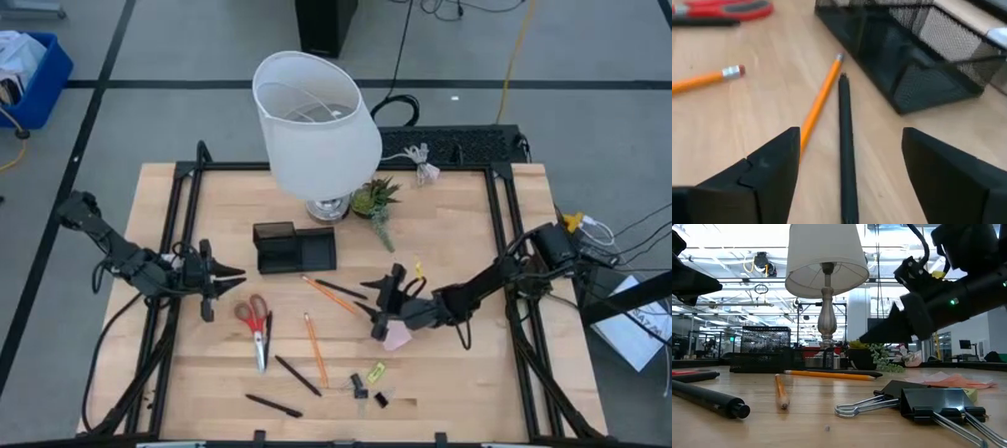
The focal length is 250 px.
The gripper tips — how far from the black pen near 847,146 (m)? Reply in plain English. -> Right now, the black pen near 847,146 is 0.07 metres from the gripper tips.
If the end effector travels 0.22 metres straight along where it's pointed, does it stop short of the orange pencil near 820,105? -> No
Where's the orange pencil near 820,105 relative to the claw, left or right? Reply in plain English. -> The lateral correction needed for the orange pencil near 820,105 is to the left.
